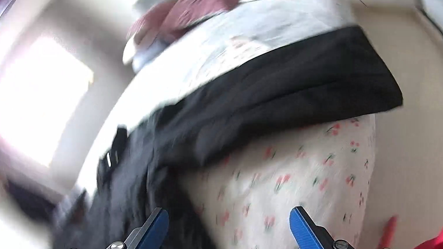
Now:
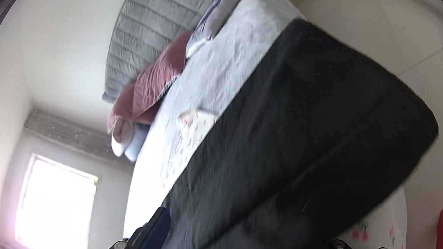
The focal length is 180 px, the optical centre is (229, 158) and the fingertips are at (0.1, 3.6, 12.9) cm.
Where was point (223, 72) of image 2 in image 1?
[284, 25]
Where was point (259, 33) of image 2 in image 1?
[324, 17]
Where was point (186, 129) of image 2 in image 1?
[232, 48]
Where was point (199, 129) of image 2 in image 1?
[250, 51]
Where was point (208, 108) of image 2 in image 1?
[263, 41]
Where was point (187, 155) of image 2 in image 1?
[231, 65]
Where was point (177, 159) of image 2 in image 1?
[216, 66]
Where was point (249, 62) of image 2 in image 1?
[310, 29]
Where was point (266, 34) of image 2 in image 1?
[328, 20]
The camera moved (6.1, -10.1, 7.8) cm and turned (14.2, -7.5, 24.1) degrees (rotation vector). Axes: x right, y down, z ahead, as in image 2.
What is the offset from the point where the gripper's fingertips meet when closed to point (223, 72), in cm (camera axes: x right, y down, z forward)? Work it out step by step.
In image 1: (284, 25)
Lens distortion: significant, but it mostly cancels in the depth
Without the rotation = (284, 25) rotated by (-14.2, 7.5, -24.1) degrees = (255, 68)
Disparity in x = 255 - 223 = 32 px
Pixels from centre = 255 - 229 = 26 px
Depth = (focal length · move right - pixels from centre · move ahead) / disparity = (180 · 6.1 - 26 · 7.8) / 32 = (1098 - 202.8) / 32 = 895.2 / 32 = 28.0 cm
Right of the camera ≈ -1.1 cm
Down from the camera ≈ -14.7 cm
From the fingertips = (right, down, depth) - fingertips = (-1.1, -14.7, 28.0) - (0.1, 3.6, 12.9) = (-1.2, -18.3, 15.1) cm
Between the fingers? no
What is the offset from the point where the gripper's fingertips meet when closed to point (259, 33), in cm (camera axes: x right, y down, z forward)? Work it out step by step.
In image 1: (324, 17)
Lens distortion: too large to triangulate
Estimated depth ≈ 22.3 cm
Right of the camera ≈ 4.6 cm
Down from the camera ≈ -19.3 cm
From the fingertips = (right, down, depth) - fingertips = (4.6, -19.3, 22.3) - (0.1, 3.6, 12.9) = (4.5, -22.9, 9.4) cm
Between the fingers? no
